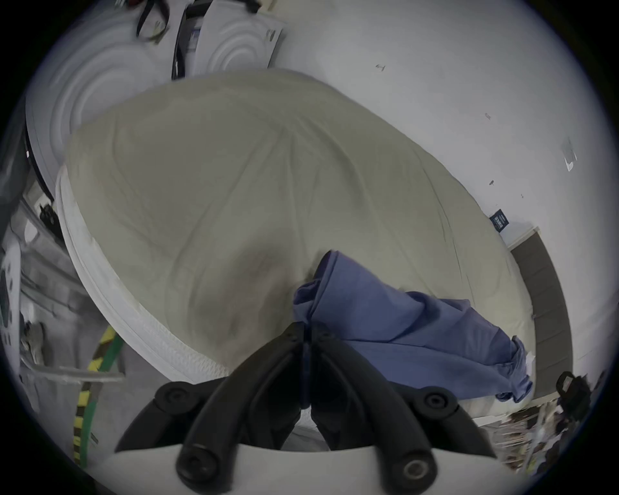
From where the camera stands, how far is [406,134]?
83.1 centimetres

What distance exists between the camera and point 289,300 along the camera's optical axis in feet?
0.46

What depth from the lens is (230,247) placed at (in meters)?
0.14

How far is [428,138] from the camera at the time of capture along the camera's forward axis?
0.79m

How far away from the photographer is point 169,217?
13.1 centimetres

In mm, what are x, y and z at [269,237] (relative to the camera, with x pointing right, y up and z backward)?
(-36, 9, -160)

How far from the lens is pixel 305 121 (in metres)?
0.31

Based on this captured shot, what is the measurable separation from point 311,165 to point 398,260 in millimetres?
170

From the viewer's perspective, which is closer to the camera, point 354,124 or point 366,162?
point 366,162

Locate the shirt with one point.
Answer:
(401, 331)

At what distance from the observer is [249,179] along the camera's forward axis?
0.604 ft

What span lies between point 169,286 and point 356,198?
23.1 centimetres

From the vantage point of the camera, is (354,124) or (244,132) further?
(354,124)

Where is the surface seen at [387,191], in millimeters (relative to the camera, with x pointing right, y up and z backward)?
(132, 97, -285)

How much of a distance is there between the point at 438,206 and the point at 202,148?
0.49m

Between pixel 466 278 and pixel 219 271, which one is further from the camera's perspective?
pixel 466 278

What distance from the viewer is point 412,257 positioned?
22.4cm

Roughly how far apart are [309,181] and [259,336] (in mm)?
179
